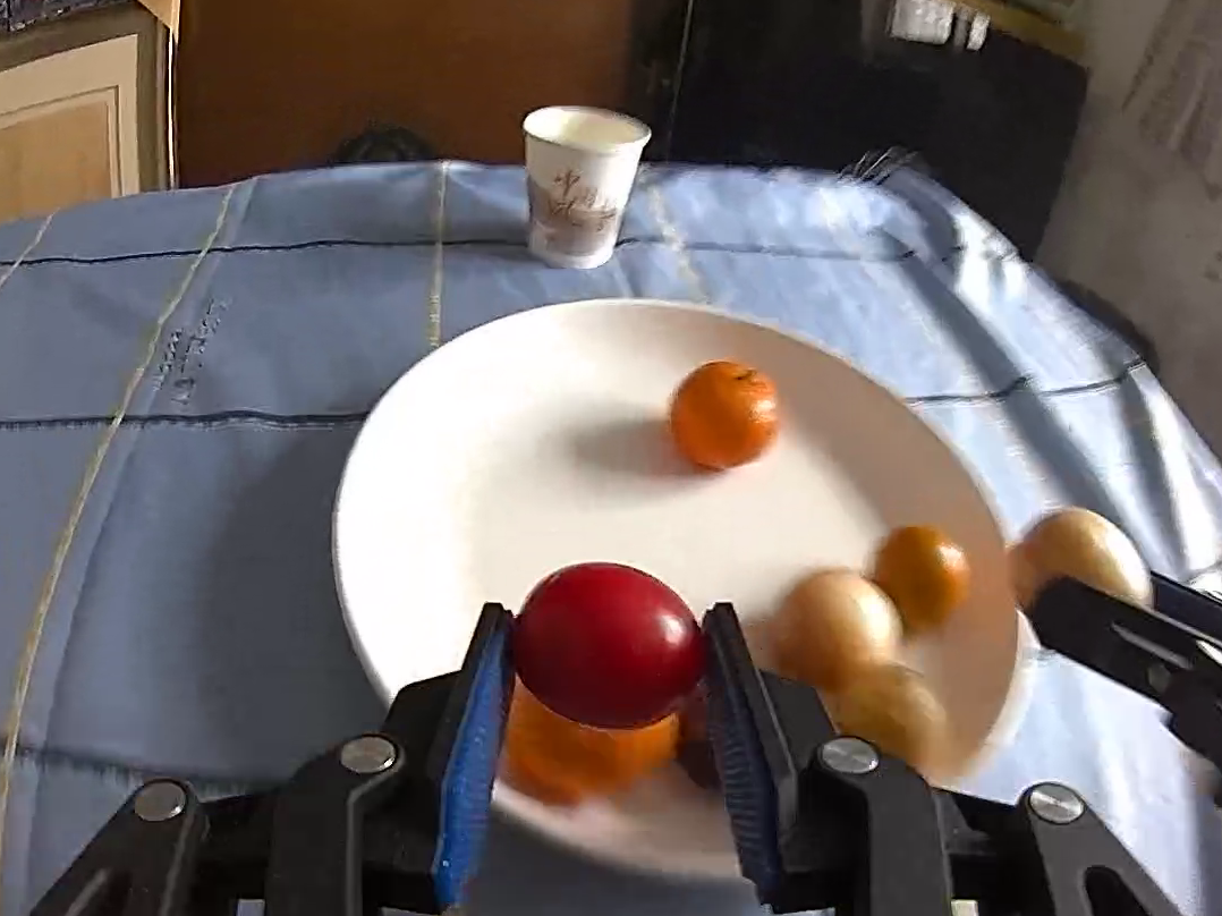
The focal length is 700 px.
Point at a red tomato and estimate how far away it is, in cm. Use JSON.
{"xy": [605, 639], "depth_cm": 10.7}
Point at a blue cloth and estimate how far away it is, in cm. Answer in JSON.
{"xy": [253, 317], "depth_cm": 33.6}
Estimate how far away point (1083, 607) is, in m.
0.133
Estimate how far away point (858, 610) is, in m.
0.210
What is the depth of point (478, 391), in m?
0.282
